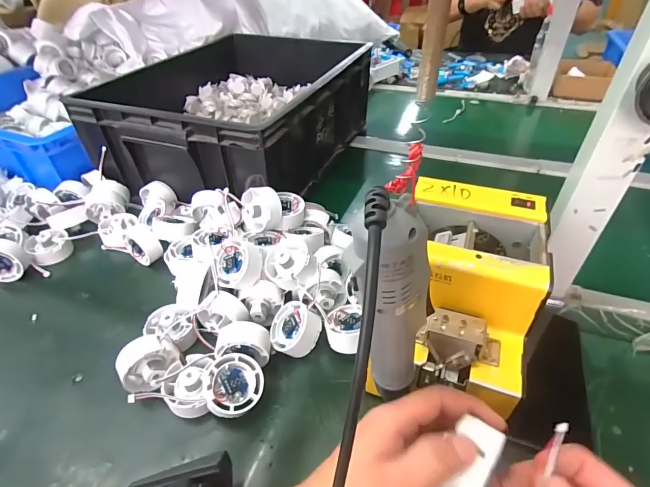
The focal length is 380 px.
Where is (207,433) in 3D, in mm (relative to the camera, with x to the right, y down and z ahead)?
(-111, 179, 356)

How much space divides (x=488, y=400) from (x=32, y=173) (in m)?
0.74

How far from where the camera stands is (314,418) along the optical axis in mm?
359

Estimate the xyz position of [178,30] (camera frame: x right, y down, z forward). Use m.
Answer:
(-0.339, -0.491, 0.875)

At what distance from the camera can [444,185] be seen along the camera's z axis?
38.2 centimetres

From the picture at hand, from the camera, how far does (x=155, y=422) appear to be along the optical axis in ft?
1.21

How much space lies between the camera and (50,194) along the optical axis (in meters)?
0.60

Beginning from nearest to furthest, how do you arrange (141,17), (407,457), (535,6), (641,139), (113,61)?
(407,457), (641,139), (141,17), (113,61), (535,6)

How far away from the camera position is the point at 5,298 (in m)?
0.51

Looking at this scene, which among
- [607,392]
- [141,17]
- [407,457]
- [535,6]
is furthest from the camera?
[535,6]

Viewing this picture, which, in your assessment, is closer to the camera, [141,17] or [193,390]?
[193,390]

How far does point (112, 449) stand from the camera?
34.6 cm

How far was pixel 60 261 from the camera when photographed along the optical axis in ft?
1.79

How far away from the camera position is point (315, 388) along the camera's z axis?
37.6cm

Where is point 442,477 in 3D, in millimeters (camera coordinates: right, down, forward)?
(62, 123, 199)

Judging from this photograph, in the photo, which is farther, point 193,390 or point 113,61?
point 113,61

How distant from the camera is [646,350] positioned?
396 millimetres

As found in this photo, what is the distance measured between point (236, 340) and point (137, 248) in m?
0.24

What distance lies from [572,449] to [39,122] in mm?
989

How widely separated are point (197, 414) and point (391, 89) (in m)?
0.96

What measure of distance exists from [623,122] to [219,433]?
1.461 feet

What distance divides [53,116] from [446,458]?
94.4 centimetres
